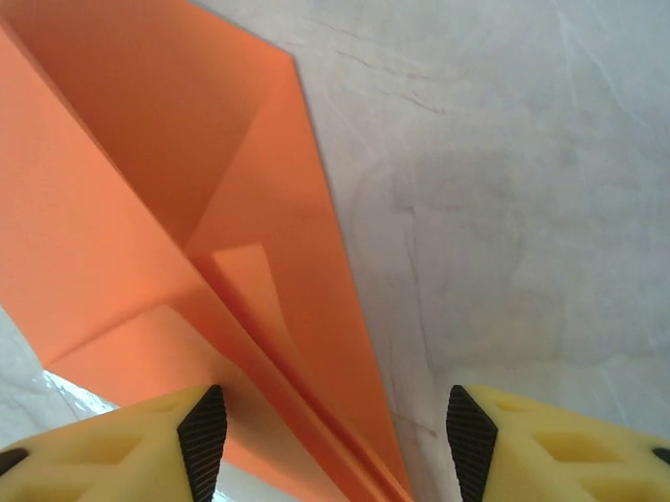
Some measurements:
Q: Checking: how far is the point at (17, 189) from my camera right now? Tell me briefly.
A: The depth of the point at (17, 189) is 12.7 cm.
Q: How much further from the camera does the paper at (157, 209) appear to be than the point at (649, 60)? Use a full sentence.
A: The paper at (157, 209) is farther from the camera than the point at (649, 60) by 3.1 cm.
Q: How big is the depth gap between the point at (69, 254) and the point at (337, 54)? Use a full sentence.
A: Along the optical axis, the point at (69, 254) lies beyond the point at (337, 54) by 2.5 cm.
Q: When you look at this picture and think about how far things are from the camera, which would you say is nearer, the point at (456, 243) or the point at (93, 305)? Use a full sentence.
A: Depth-wise, of the point at (456, 243) and the point at (93, 305), the nearer is the point at (456, 243).
Q: I'm wondering how far the point at (17, 189) is from the paper at (157, 209). Use a full sentence.
A: The paper at (157, 209) and the point at (17, 189) sit about 5.1 cm from each other.
Q: Depth reading at the point at (62, 105)? Tell me briefly.
A: The depth of the point at (62, 105) is 11.8 cm.
